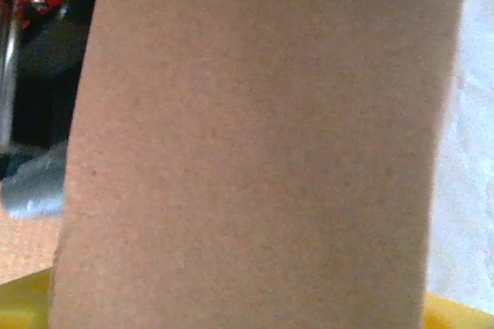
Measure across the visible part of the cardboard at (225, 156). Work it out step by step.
True size: about 3.8 cm
Edges: (72, 135), (431, 186)
Size in the image = sqrt((431 - 72)^2 + (186 - 135)^2) = 363 px
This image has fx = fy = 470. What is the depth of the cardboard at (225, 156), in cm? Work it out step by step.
Depth = focal length * true size / size in the image = 470 * 3.8 / 363 = 4.9 cm
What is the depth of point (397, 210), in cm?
4.9
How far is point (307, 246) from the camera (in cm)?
4.6
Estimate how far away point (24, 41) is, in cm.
6.2
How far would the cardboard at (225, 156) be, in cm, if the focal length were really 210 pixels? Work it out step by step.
Depth = focal length * true size / size in the image = 210 * 3.8 / 363 = 2.2 cm
